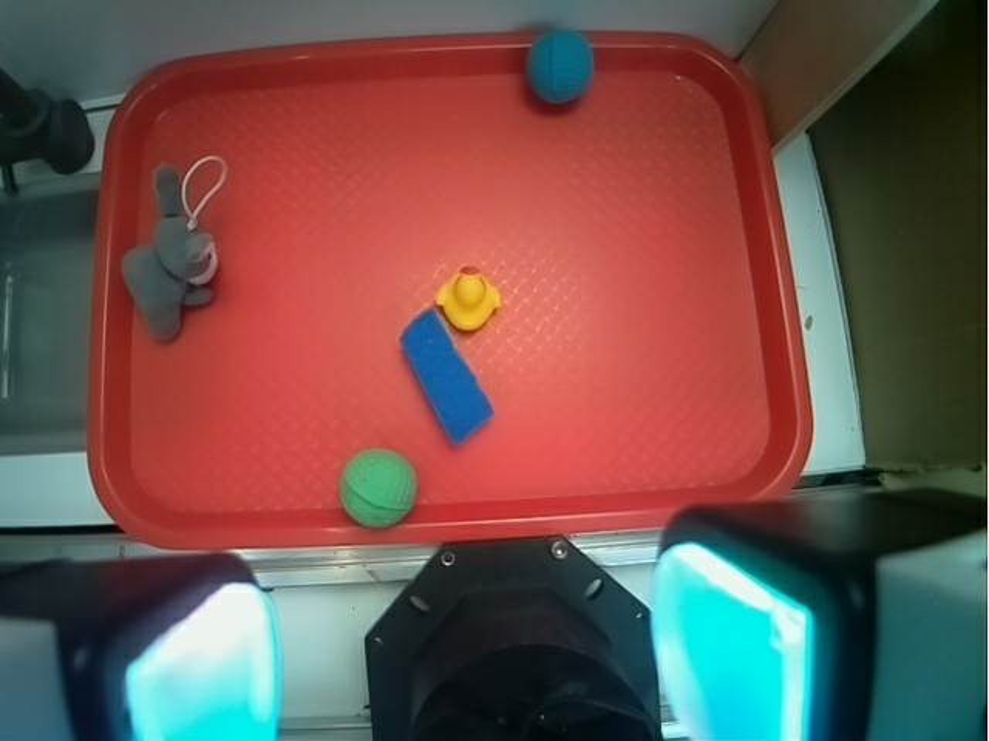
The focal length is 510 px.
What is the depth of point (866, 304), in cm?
30.3
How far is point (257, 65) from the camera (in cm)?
30.6
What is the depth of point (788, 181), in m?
0.322
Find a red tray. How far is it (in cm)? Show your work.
Position in the image: (782, 311)
Edge pixels: (93, 310), (790, 268)
Size in pixels = sqrt((790 - 93)^2 + (310 - 268)^2) = 698 px
True size: about 41.2 cm
Distance from the camera = focal length * true size / size in pixels = 510 * 41.2 / 698 = 30.1 cm
